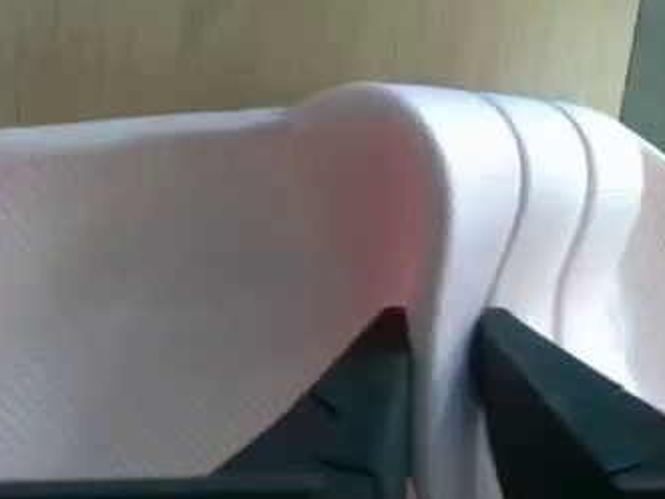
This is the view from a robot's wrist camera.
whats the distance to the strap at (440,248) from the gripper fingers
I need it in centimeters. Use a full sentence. The strap at (440,248) sits 1.7 cm from the gripper's fingertips.
